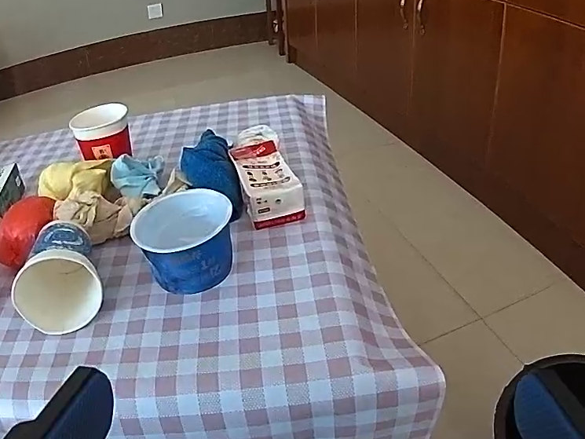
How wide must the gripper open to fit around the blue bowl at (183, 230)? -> 78 millimetres
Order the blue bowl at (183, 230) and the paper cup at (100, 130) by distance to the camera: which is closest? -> the blue bowl
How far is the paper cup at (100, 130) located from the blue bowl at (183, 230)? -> 185 millimetres
